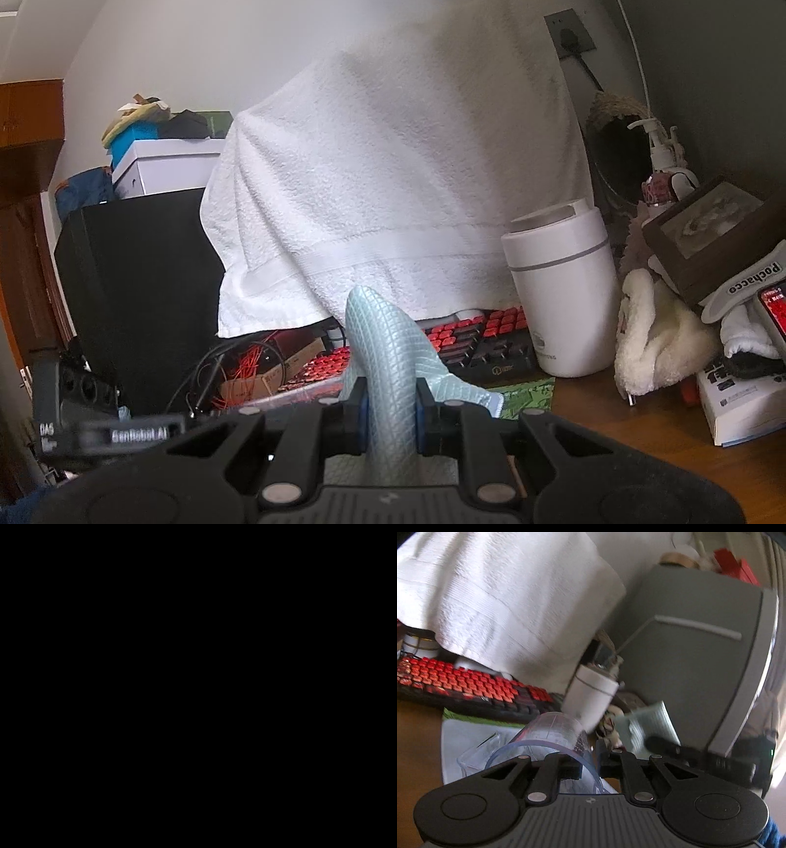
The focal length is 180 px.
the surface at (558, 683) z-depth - 52 centimeters
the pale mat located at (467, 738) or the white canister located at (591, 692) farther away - the white canister
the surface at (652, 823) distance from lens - 5 centimeters
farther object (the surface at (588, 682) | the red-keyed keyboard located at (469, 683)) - the surface at (588, 682)
